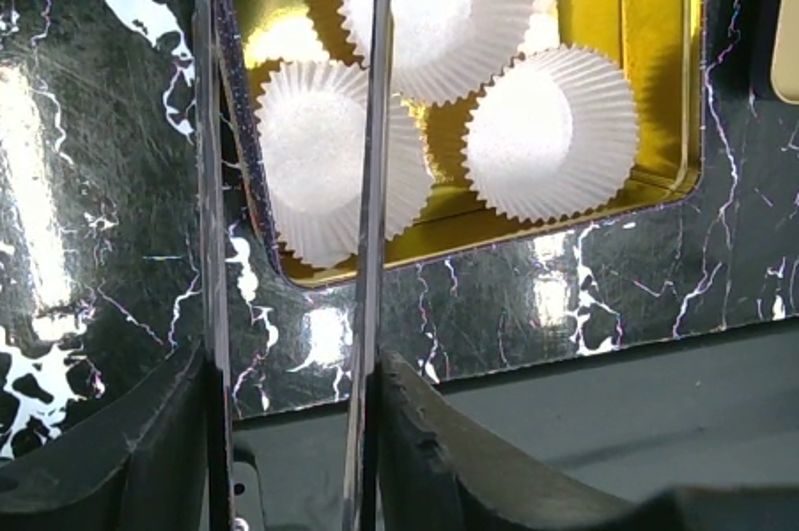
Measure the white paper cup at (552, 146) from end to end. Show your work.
Real size ≈ 6.2 cm
Edge pixels: (533, 57), (568, 214)
Size in the image = √((568 − 533)² + (214 − 57)²) = 161 px
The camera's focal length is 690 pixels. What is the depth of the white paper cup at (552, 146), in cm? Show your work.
Distance = focal length × real size / size in the image = 690 × 6.2 / 161 = 26.6 cm
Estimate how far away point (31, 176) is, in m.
0.27
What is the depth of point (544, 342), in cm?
33.7
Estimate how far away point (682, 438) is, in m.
0.37
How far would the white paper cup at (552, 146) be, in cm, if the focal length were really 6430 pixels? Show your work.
Distance = focal length × real size / size in the image = 6430 × 6.2 / 161 = 247.6 cm
